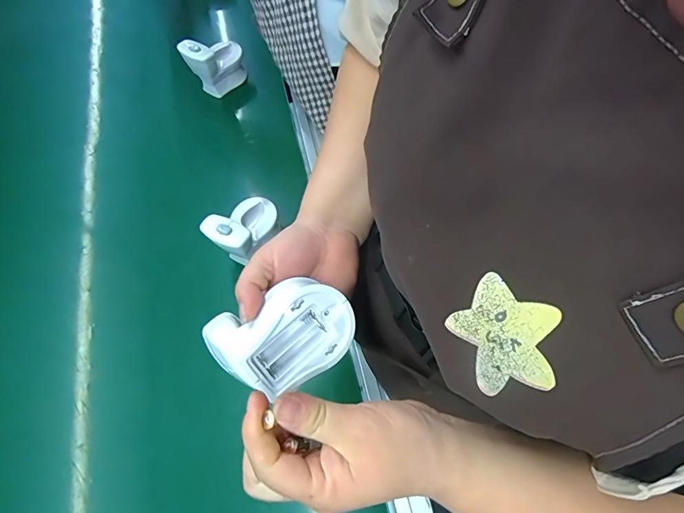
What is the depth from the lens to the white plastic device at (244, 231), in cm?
58.0
